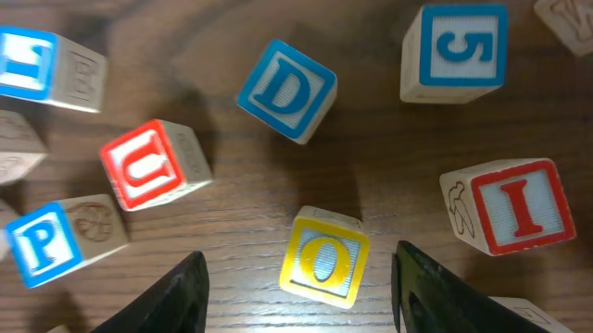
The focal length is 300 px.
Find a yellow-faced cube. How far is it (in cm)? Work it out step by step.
Location: (328, 244)
Endpoints: (288, 247), (364, 266)
Apparent size = √((364 - 288)² + (266 - 247)²) = 78 px
Physical size ≈ 3.0 cm
Depth = focal length × physical size / apparent size = 300 × 3.0 / 78 = 11.5 cm
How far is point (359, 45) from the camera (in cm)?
14.6
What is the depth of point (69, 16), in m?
0.16
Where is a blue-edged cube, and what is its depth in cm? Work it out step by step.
Location: (287, 95)
Endpoints: (254, 70), (324, 113)
Apparent size = √((324 - 254)² + (113 - 70)²) = 82 px
Physical size ≈ 3.3 cm
Depth = focal length × physical size / apparent size = 300 × 3.3 / 82 = 12.1 cm
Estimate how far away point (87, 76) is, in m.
0.15
